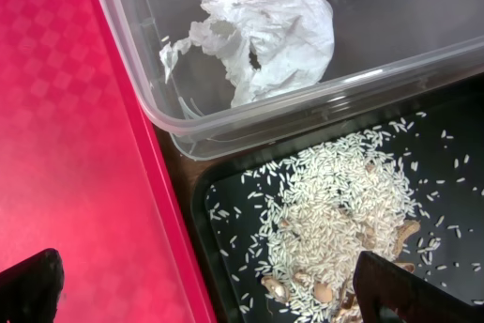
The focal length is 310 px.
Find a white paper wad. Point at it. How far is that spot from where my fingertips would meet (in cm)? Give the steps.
Where the fingertips would meet: pixel (207, 264), depth ≈ 9.5 cm
White paper wad: pixel (258, 37), depth ≈ 17.9 cm
Forward = object depth − fingertip depth = 17.9 − 9.5 = 8.4 cm
Right of the fingertips ≈ 3.0 cm
Down from the fingertips ≈ -10.3 cm
Total distance = √(forward² + right² + down²) = √(8.4² + 3.0² + (-10.3)²) = 13.6 cm
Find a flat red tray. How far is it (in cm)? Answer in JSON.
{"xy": [22, 126], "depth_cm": 22.3}
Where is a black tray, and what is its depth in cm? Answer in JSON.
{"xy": [474, 146], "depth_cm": 23.3}
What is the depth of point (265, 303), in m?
0.211
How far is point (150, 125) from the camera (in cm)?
21.8
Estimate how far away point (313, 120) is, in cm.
22.1
